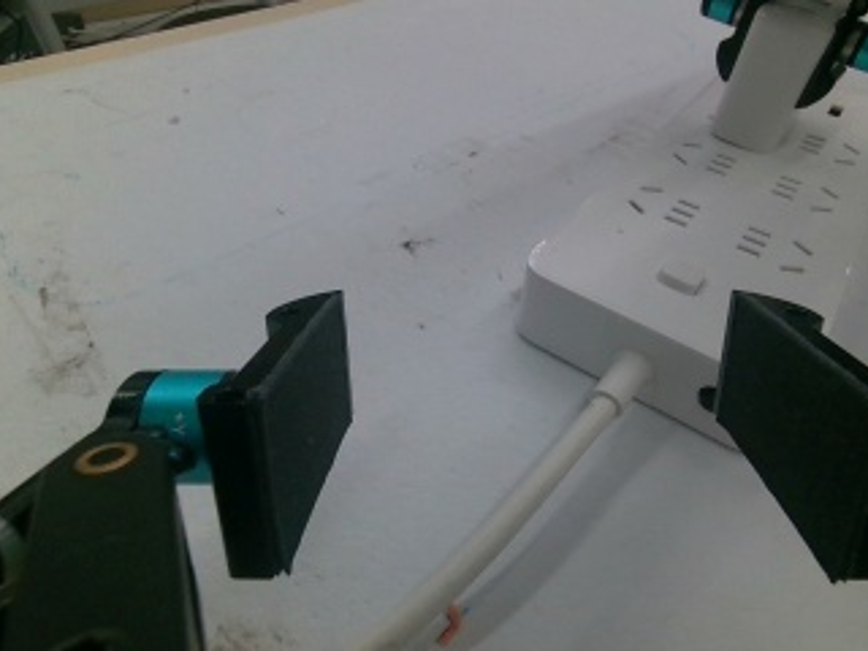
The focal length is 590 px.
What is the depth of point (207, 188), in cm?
25.1
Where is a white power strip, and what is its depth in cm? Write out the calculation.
Position in the image: (733, 218)
Edge pixels: (631, 182), (842, 292)
Apparent size = √((842 - 631)² + (292 - 182)²) = 238 px
Real size ≈ 7.8 cm
Depth = focal length × real size / apparent size = 590 × 7.8 / 238 = 19.3 cm
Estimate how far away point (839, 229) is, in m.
0.204
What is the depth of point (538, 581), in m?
0.143
